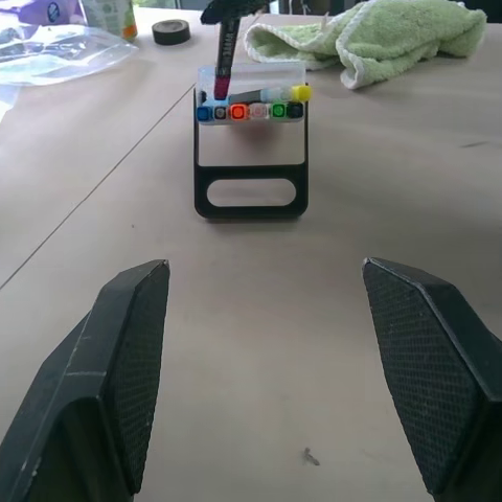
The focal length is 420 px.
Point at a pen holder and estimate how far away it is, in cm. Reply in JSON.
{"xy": [248, 115], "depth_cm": 23.9}
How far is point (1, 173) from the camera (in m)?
0.323
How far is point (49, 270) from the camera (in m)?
0.248
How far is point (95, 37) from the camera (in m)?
0.435
